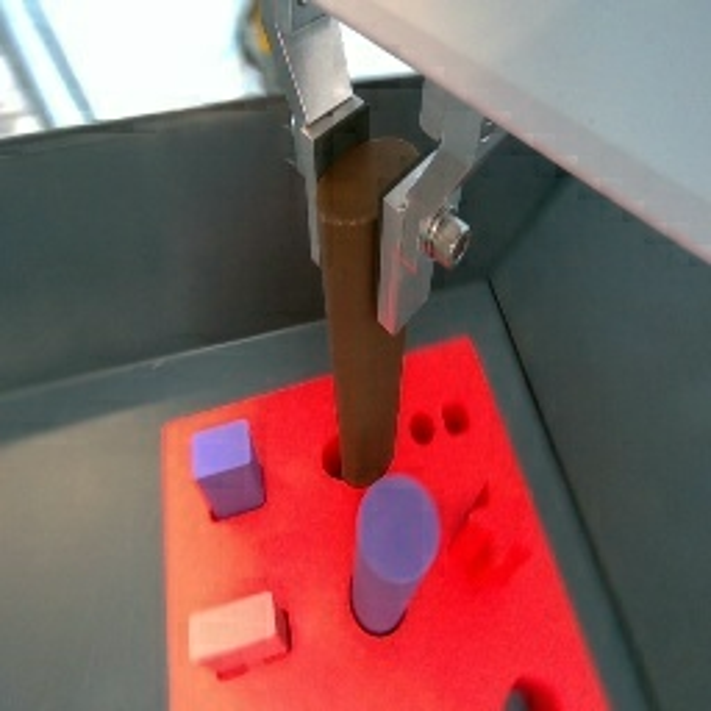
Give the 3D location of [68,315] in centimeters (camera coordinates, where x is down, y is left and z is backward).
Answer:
(-2.4, 22.1, -34.0)

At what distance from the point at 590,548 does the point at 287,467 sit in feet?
0.74

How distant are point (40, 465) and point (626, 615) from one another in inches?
17.30

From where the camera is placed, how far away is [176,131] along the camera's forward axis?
0.957 ft

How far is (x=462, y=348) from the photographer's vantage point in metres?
0.33

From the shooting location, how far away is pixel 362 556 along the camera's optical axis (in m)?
0.17

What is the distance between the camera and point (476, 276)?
1.361 ft

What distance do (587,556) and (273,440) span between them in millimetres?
236

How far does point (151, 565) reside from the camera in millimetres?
308

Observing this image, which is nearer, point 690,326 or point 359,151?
point 359,151

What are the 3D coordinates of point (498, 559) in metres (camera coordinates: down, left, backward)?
(0.077, -0.076, -0.217)

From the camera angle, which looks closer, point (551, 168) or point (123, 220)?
point (123, 220)

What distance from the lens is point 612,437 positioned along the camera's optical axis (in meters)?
0.32

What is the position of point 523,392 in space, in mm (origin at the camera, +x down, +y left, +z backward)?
(24, -151, -370)

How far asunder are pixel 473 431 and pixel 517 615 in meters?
0.09

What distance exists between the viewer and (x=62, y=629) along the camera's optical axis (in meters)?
0.29

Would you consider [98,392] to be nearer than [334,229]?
No

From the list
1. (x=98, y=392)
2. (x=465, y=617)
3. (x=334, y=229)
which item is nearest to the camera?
(x=334, y=229)

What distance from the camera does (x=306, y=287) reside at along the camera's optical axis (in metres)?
0.38

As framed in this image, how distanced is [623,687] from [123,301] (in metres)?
0.41

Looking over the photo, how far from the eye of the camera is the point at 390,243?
124mm

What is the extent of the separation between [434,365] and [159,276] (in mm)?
220

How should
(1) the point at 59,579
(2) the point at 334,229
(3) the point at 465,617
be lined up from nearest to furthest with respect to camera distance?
1. (2) the point at 334,229
2. (3) the point at 465,617
3. (1) the point at 59,579
